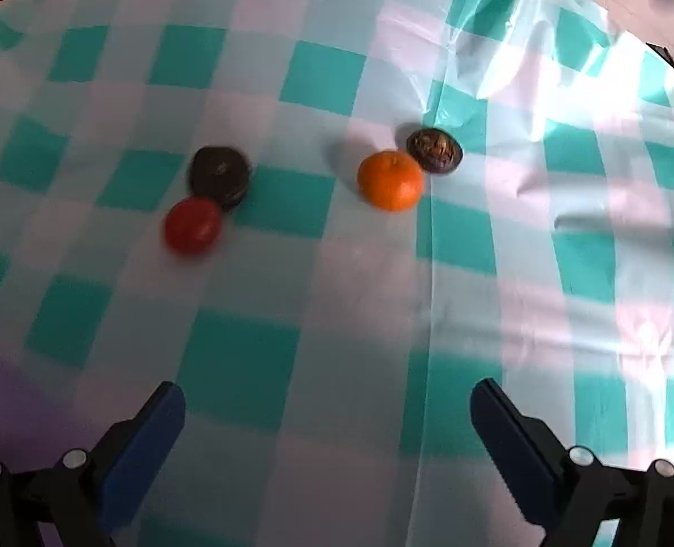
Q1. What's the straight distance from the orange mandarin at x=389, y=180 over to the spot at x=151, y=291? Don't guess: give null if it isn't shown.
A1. My estimate is 15.5 centimetres.

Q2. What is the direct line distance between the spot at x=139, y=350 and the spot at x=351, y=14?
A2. ~27.3 centimetres

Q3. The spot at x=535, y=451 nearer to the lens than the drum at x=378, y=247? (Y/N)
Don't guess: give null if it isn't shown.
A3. null

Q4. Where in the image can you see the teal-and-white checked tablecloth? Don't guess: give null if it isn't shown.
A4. x=273, y=350

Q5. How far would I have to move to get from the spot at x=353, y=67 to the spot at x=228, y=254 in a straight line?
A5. approx 17.2 centimetres

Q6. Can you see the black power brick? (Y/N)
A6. N

